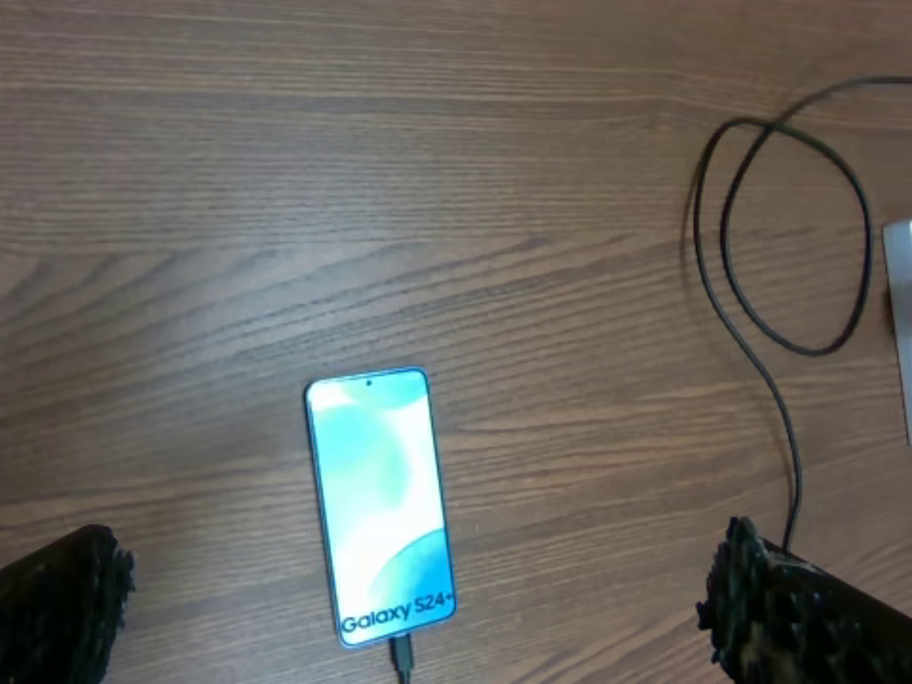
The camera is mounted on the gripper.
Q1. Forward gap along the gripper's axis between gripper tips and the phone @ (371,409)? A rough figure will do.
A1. about 24 cm

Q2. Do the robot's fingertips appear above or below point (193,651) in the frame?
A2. above

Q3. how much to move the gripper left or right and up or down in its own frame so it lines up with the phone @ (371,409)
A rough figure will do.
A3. left 3 cm, down 13 cm

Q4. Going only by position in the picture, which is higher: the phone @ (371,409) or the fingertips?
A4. the phone @ (371,409)

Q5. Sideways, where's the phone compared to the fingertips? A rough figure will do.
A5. left 3 cm

